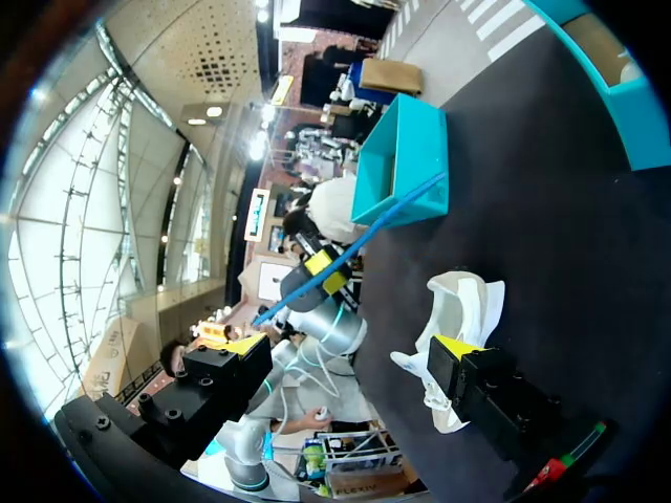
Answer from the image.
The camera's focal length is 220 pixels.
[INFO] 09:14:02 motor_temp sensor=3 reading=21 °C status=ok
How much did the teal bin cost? I can't tell the price of the bin from a photo.
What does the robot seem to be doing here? It seems to be handling a crumpled white item on a dark table with its gripper.
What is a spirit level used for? It is used to check whether a surface is perfectly horizontal or vertical.
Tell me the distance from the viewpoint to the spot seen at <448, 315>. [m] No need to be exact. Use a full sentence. From the lens, the spot seen at <448, 315> is about 0.3 m away.
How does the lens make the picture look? Wide and curved, with dark corners
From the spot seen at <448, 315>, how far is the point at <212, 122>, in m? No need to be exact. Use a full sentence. Taking depth into account, the spot seen at <448, 315> and the point at <212, 122> are 7.1 m apart.
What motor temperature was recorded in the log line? 21 °C
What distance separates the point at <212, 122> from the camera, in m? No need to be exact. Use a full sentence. The point at <212, 122> lies at roughly 4.5 m from the camera.
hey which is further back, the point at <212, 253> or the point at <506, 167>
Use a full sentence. Of the point at <212, 253> and the point at <506, 167>, the camera is farther from the point at <212, 253>.
